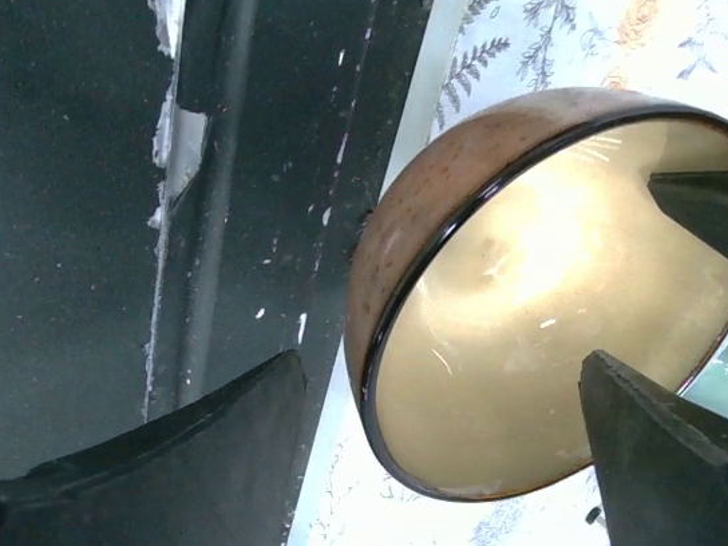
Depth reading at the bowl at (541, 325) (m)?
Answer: Estimated at 0.200 m.
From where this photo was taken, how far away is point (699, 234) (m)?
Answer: 0.161 m.
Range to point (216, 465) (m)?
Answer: About 0.096 m.
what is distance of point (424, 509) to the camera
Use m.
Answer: About 0.385 m from the camera.
